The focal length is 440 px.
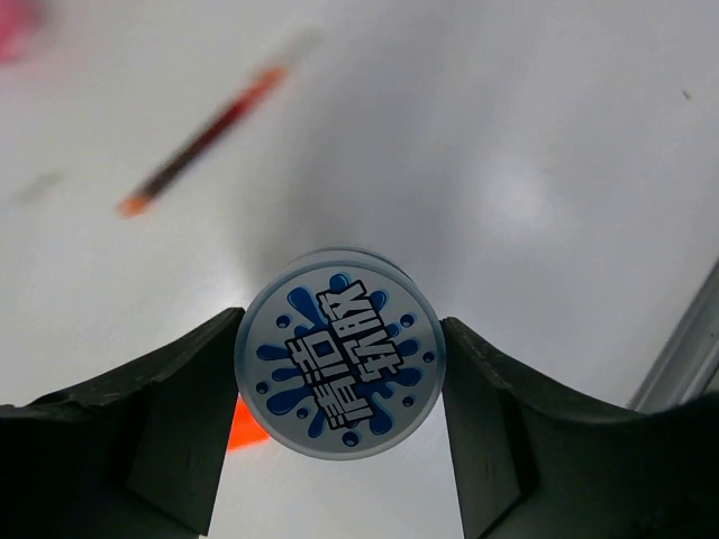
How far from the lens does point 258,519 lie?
28.2 centimetres

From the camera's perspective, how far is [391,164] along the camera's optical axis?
262 mm

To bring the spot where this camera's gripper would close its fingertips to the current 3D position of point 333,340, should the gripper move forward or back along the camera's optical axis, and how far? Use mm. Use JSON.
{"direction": "back", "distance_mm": 23}

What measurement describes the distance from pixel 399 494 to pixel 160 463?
0.805 feet

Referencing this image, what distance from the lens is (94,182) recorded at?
244 mm

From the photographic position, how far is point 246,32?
0.798 feet

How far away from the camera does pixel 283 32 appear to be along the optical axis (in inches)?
9.66

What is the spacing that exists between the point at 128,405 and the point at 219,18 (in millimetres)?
237

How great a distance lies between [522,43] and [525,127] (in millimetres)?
49

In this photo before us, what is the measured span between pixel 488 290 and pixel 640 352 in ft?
0.400

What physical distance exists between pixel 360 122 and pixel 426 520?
0.862ft

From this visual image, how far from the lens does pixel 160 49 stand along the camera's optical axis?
0.239 metres

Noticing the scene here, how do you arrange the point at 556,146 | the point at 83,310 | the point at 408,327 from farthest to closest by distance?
1. the point at 556,146
2. the point at 83,310
3. the point at 408,327

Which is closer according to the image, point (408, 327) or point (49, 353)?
point (408, 327)

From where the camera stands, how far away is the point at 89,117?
0.239 meters

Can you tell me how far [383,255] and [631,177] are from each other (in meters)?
0.170

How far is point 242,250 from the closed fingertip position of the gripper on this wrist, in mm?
129

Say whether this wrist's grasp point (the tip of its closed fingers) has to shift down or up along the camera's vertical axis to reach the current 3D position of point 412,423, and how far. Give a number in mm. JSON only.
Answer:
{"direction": "down", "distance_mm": 27}

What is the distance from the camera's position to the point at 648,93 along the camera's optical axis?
0.276 metres

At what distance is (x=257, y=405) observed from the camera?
12.7cm

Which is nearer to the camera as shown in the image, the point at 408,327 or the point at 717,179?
the point at 408,327

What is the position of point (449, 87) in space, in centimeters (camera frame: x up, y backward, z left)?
(11.1, -26.1, -5.4)

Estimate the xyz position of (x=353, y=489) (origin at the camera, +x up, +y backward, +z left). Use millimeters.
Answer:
(-141, -288, 4)

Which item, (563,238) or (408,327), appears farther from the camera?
(563,238)

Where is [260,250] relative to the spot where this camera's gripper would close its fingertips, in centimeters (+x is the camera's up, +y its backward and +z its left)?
(3.0, -11.0, 5.2)

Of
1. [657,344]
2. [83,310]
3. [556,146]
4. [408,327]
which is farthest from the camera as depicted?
[657,344]

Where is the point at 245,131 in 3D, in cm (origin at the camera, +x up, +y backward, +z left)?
(8.1, -25.0, 6.5)
